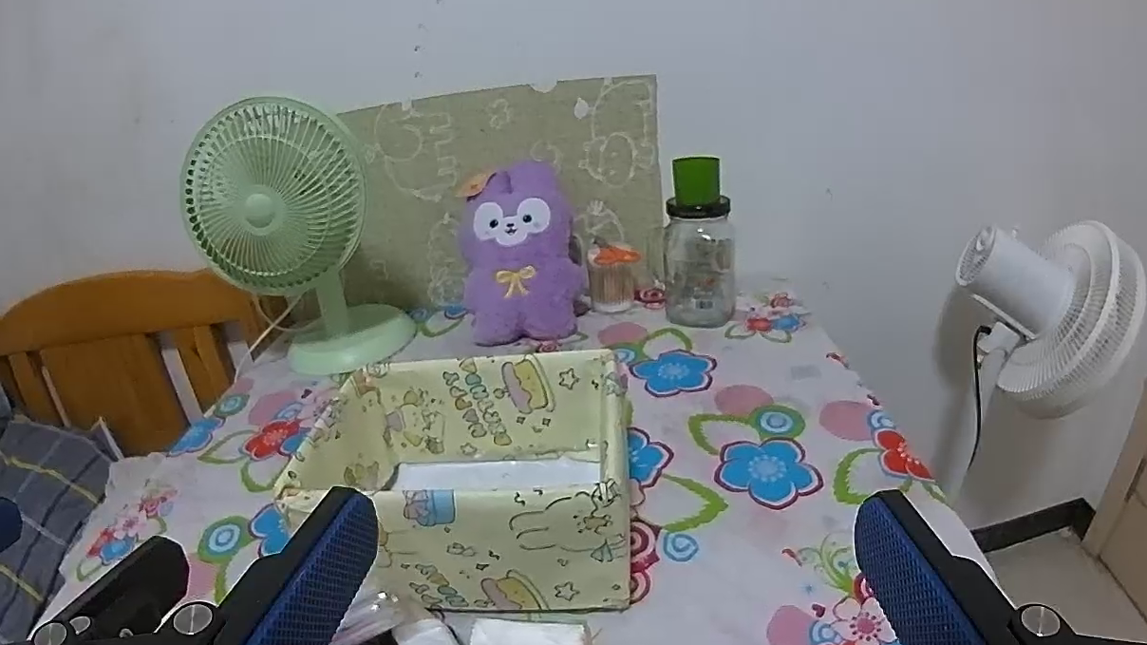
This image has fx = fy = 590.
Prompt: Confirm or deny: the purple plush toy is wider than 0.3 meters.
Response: nope

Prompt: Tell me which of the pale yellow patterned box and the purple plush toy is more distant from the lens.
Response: the purple plush toy

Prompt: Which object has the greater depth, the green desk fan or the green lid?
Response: the green lid

